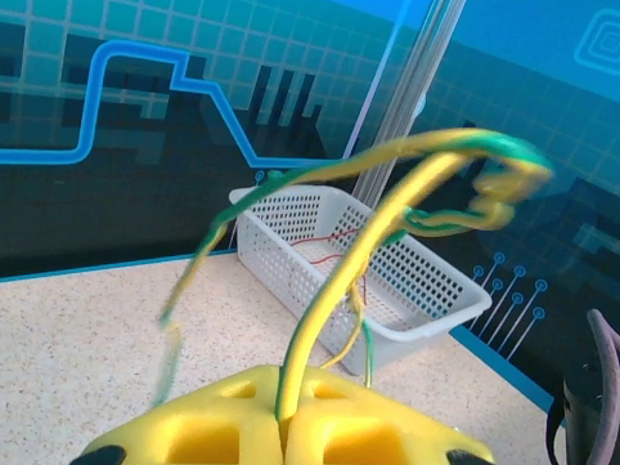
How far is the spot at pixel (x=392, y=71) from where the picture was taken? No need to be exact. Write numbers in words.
eighty-six centimetres

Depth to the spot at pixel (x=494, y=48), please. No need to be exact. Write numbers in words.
seventy-nine centimetres

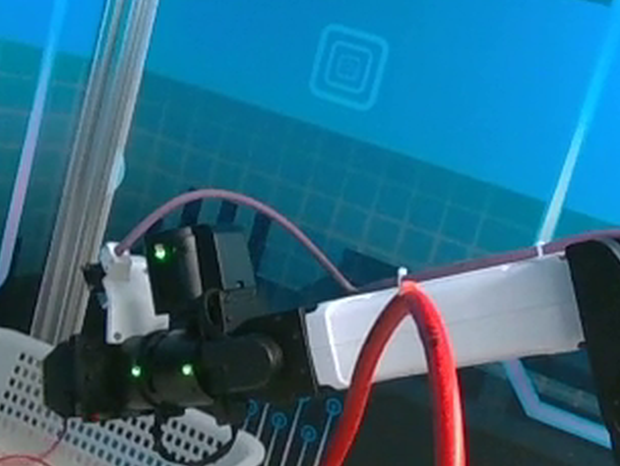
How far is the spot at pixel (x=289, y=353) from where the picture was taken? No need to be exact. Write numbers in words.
fifty-one centimetres

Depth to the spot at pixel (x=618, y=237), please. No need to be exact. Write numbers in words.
forty-two centimetres

